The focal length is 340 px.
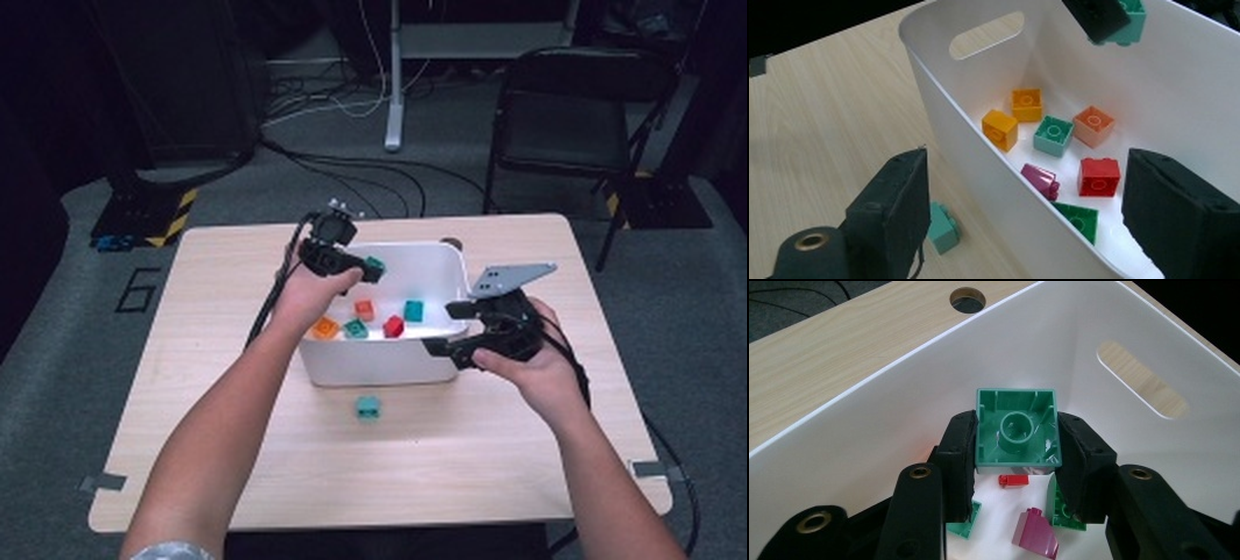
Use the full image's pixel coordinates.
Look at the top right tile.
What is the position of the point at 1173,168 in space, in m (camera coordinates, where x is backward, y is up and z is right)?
(-0.085, -0.007, 0.045)

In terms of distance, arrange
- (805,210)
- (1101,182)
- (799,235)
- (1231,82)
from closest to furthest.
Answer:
(799,235) → (1231,82) → (1101,182) → (805,210)

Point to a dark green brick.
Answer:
(1077,220)

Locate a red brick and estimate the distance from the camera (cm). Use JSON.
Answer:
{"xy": [1098, 176], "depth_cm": 28.7}

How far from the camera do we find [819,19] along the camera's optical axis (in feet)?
3.052

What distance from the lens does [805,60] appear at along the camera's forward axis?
48.2 cm

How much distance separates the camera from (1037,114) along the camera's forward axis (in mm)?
361

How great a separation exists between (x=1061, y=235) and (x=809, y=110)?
37.4 cm

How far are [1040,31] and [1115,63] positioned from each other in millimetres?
83

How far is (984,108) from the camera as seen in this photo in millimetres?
373

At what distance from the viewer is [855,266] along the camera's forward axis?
0.071 meters

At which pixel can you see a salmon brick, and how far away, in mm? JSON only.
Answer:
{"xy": [1094, 126], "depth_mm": 337}

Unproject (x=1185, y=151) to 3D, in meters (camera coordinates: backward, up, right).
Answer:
(-0.291, -0.010, 0.166)

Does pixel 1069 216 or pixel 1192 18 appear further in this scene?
pixel 1069 216

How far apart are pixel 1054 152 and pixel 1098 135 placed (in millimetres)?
45

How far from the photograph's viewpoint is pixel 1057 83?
1.269 ft

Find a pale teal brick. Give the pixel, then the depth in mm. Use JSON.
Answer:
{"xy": [1052, 133], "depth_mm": 345}

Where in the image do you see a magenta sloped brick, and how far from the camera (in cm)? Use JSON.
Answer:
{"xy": [1040, 179], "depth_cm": 28.9}

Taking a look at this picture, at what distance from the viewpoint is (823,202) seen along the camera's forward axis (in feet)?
1.079

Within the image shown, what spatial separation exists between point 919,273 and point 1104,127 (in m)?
0.216

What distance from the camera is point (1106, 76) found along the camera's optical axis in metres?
0.335

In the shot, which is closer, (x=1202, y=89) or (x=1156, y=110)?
(x=1202, y=89)

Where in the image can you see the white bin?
(979, 149)
